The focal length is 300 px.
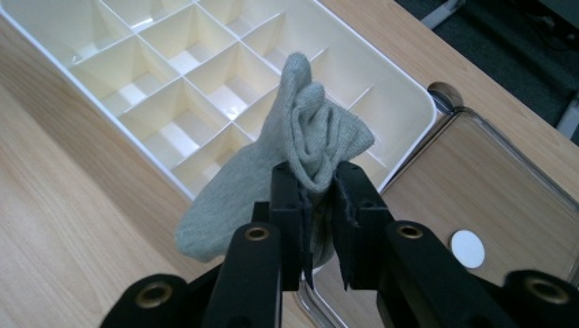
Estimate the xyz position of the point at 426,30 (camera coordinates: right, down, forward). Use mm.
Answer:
(184, -177, 393)

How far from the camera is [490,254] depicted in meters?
0.287

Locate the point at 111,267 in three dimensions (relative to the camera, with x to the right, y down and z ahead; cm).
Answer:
(-13.4, 7.8, 22.2)

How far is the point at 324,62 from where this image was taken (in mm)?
297

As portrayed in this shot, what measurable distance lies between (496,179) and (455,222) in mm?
81

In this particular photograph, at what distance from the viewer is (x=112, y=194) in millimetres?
242

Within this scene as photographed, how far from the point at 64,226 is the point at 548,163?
498 millimetres

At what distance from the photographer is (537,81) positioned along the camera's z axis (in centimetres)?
118.9

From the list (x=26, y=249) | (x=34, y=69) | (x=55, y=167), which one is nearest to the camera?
(x=26, y=249)

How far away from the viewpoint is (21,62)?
0.888 ft

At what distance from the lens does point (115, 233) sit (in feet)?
0.759

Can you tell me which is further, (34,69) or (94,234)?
(34,69)

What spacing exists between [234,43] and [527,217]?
1.142 ft

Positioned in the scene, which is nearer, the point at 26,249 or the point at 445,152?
the point at 26,249

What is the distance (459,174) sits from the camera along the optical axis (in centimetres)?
31.6

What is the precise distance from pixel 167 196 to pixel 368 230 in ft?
0.710

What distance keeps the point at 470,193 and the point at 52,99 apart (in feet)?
1.357

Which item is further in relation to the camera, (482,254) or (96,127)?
(482,254)

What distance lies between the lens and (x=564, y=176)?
0.346 m

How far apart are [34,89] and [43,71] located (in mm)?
20

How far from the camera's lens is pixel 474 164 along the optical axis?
325 mm

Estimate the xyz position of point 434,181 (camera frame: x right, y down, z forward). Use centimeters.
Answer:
(15.1, 1.8, 30.6)

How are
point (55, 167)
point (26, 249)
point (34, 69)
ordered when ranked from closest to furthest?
point (26, 249), point (55, 167), point (34, 69)
